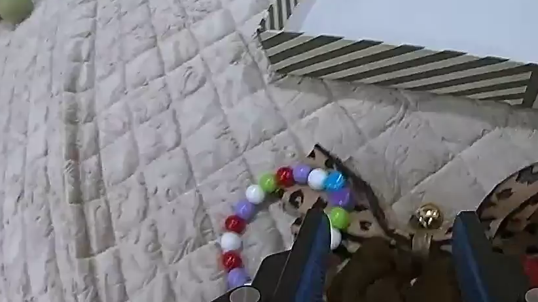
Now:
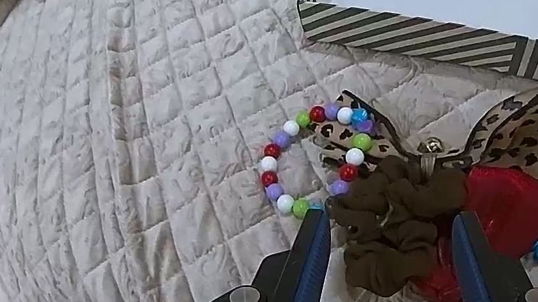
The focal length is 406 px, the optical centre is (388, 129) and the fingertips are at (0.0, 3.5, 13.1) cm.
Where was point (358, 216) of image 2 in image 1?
out of view
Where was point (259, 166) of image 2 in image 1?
[221, 241]
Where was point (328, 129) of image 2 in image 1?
[298, 197]
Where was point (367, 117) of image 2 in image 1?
[344, 184]
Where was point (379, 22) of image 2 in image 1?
[360, 51]
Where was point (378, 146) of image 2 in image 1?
[359, 222]
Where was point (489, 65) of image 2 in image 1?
[499, 97]
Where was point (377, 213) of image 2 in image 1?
out of view
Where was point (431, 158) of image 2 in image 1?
[426, 238]
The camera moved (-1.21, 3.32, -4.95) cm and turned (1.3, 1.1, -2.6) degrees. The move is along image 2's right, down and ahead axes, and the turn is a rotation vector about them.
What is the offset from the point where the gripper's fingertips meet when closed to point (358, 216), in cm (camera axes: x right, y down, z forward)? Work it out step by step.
Same point in image 1: out of view, so can't triangulate
Depth ≈ 17.8 cm
Right of the camera = (x - centre x) · depth / focal length = (358 - 388) · 17.8 / 406 = -1.3 cm
Down from the camera = (y - centre y) · depth / focal length = (216 - 129) · 17.8 / 406 = 3.8 cm
Offset = (right, down, depth) - fingertips = (-1.3, 3.8, 17.8) - (0.0, 3.5, 13.1) = (-1.3, 0.3, 4.7) cm
Is that point where the fingertips would close? no
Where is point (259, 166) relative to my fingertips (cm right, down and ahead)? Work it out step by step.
Same point in image 1: (221, 241)
Lens distortion: too large to triangulate
Depth ≈ 22.8 cm
Right of the camera ≈ -7.5 cm
Down from the camera ≈ 2.2 cm
Offset = (right, down, depth) - fingertips = (-7.5, 2.2, 22.8) - (0.0, 3.5, 13.1) = (-7.5, -1.3, 9.7) cm
Is that point where the fingertips would close? no
